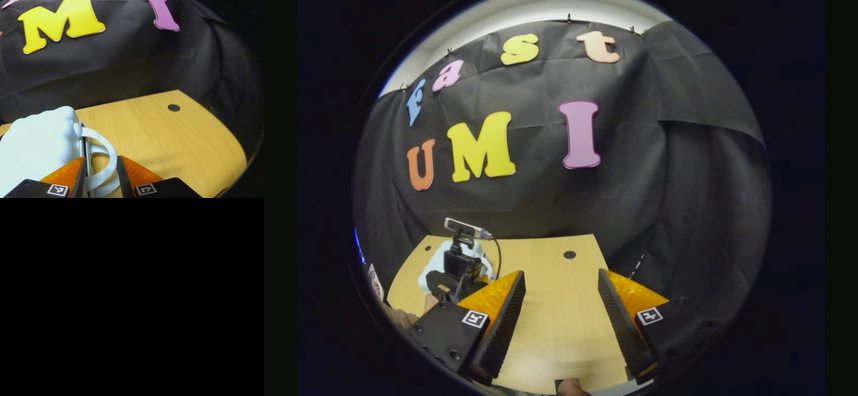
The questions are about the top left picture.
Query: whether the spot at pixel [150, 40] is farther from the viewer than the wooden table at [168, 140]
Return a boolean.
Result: true
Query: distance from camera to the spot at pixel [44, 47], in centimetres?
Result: 27.3 centimetres, roughly.
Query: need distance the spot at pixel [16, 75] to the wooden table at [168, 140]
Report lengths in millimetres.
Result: They're about 621 millimetres apart.
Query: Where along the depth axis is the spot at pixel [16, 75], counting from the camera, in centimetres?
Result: 26.1 centimetres or so.
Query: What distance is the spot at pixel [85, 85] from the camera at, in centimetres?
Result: Somewhere near 39.9 centimetres.
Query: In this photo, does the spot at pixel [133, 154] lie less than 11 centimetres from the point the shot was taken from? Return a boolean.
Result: false
